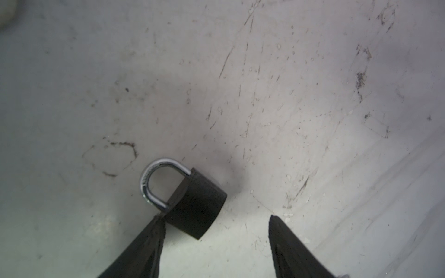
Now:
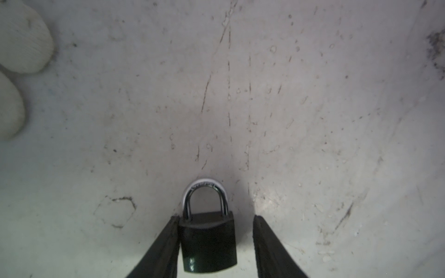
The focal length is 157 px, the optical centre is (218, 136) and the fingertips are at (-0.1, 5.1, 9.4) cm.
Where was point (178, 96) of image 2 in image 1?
[203, 56]
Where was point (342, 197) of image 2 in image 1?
[303, 171]
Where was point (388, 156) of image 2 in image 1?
[330, 146]
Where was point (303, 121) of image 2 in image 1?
[289, 108]
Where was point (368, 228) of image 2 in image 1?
[314, 197]
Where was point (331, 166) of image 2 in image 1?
[300, 146]
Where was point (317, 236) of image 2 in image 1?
[284, 201]
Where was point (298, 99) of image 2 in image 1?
[288, 90]
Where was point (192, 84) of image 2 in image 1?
[216, 50]
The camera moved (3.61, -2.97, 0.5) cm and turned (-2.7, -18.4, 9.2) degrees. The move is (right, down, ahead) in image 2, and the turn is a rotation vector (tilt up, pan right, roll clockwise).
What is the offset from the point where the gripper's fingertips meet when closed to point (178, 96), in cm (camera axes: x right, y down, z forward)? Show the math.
In image 1: (203, 56)
Lens distortion: small
Without the rotation = (203, 56) rotated by (2.7, 18.4, -9.2) degrees = (240, 45)
Parallax in x = 240 - 178 = 62 px
Pixels from centre = 240 - 218 = 22 px
Depth = (focal length * move right - pixels from centre * move ahead) / parallax = (157 * 3.61 - 22 * 0.5) / 62 = (566.77 - 11) / 62 = 555.77 / 62 = 9.0 cm
Right of the camera = (x - centre x) * depth / focal length = (178 - 218) * 9.0 / 157 = -2.3 cm
Down from the camera = (y - centre y) * depth / focal length = (96 - 136) * 9.0 / 157 = -2.3 cm
Offset = (right, down, depth) - fingertips = (-2.3, -2.3, 9.0) - (-0.1, 5.1, 9.4) = (-2.2, -7.4, -0.4) cm
Between the fingers? no
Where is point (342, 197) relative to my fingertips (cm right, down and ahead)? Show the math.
In image 1: (303, 171)
Lens distortion: small
Without the rotation = (303, 171) rotated by (2.7, 18.4, -9.2) degrees = (390, 150)
Parallax in x = 390 - 342 = 48 px
Pixels from centre = 390 - 218 = 172 px
Depth = (focal length * move right - pixels from centre * move ahead) / parallax = (157 * 3.61 - 172 * 0.5) / 48 = (566.77 - 86) / 48 = 480.77 / 48 = 10.0 cm
Right of the camera ≈ 8.0 cm
Down from the camera ≈ 3.6 cm
Offset = (right, down, depth) - fingertips = (8.0, 3.6, 10.0) - (-0.1, 5.1, 9.4) = (8.1, -1.5, 0.6) cm
Between the fingers? no
